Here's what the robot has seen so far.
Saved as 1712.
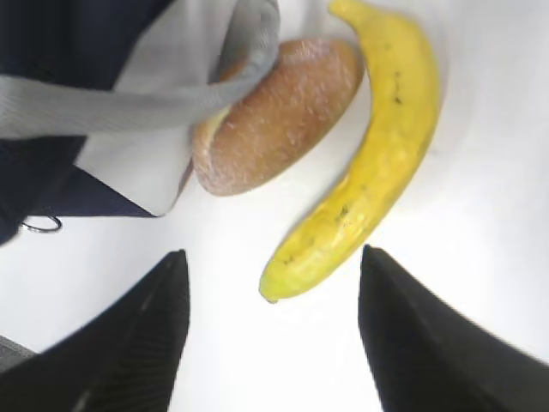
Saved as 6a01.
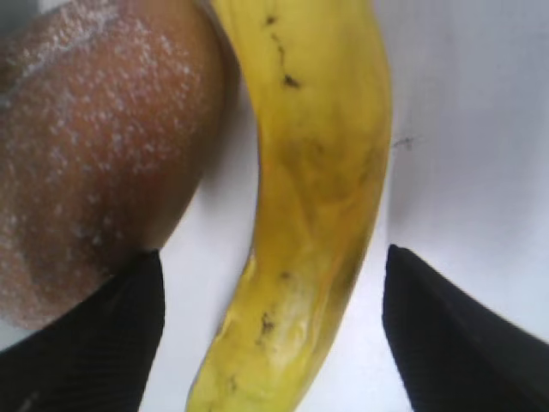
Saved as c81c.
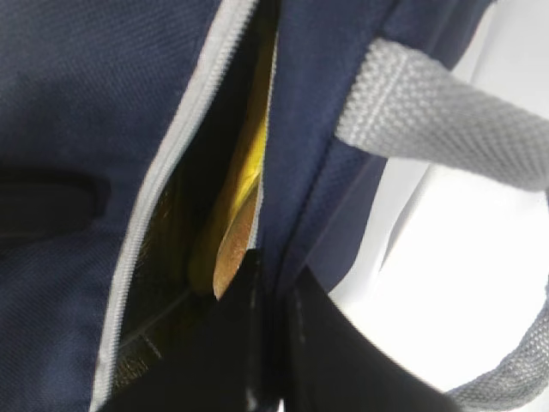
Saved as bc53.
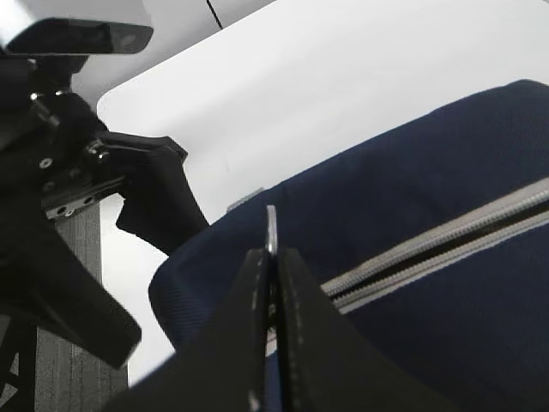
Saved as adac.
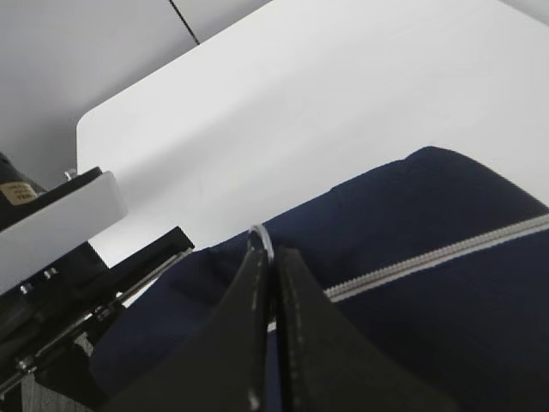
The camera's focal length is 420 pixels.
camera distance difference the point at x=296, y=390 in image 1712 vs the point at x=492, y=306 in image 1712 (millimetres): 49
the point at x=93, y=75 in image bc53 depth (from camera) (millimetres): 773
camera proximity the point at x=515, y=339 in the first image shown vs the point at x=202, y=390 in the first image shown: point at x=515, y=339 in the first image shown
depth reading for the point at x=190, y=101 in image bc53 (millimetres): 658
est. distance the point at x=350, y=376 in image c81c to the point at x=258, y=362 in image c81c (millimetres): 17
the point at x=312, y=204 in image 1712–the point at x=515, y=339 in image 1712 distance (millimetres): 151
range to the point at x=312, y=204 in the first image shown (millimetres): 301
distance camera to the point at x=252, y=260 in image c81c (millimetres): 109
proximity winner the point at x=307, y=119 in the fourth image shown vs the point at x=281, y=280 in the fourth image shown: point at x=281, y=280 in the fourth image shown
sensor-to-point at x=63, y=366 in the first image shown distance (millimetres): 67
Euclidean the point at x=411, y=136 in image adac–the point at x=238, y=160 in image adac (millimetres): 213
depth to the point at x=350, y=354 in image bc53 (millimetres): 70
